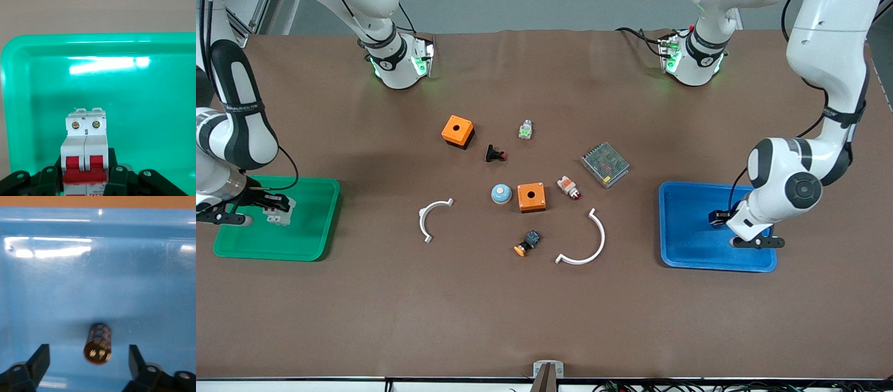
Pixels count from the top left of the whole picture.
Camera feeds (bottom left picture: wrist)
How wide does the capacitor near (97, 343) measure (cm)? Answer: 2.8 centimeters
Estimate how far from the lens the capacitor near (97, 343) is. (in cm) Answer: 16.3 centimeters
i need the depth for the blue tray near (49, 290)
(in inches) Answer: 8.0 inches
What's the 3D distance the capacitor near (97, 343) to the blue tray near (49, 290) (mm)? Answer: 93 millimeters
